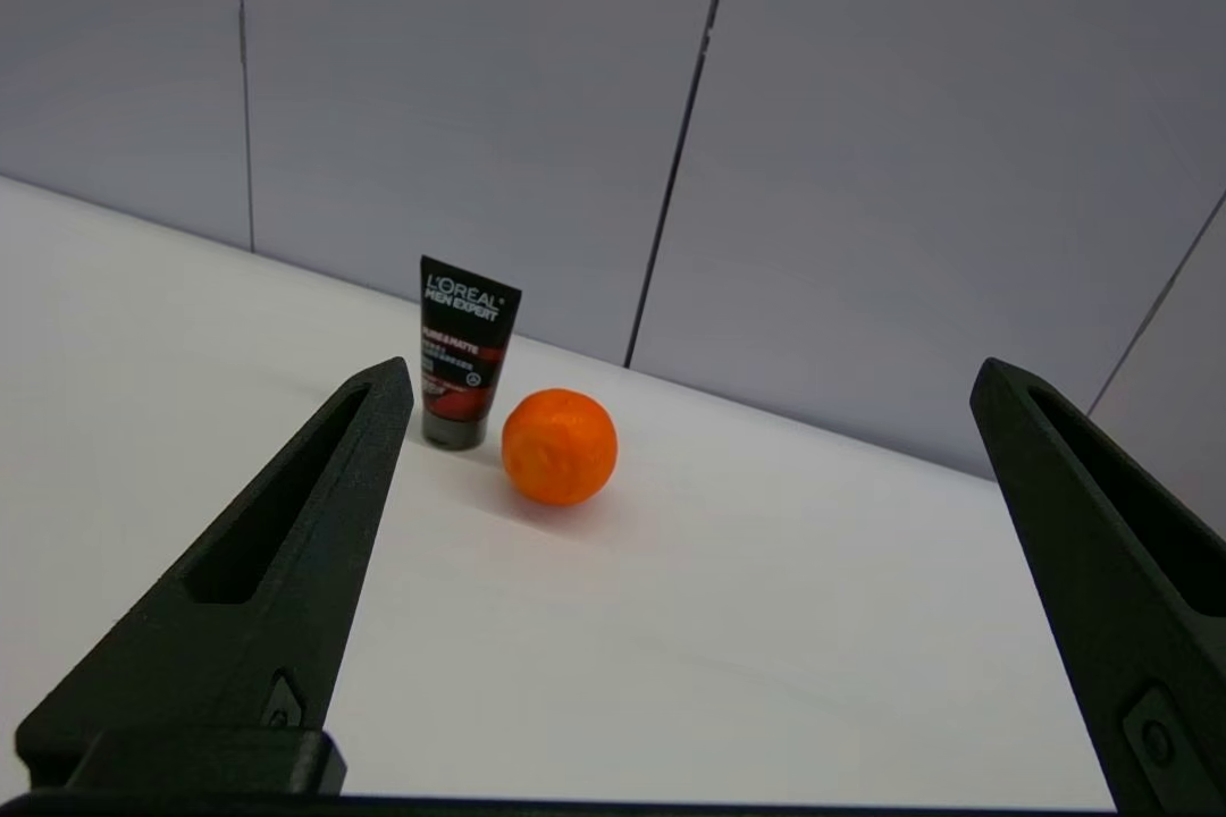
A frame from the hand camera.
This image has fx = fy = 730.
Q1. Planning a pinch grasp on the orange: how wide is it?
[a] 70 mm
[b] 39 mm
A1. a

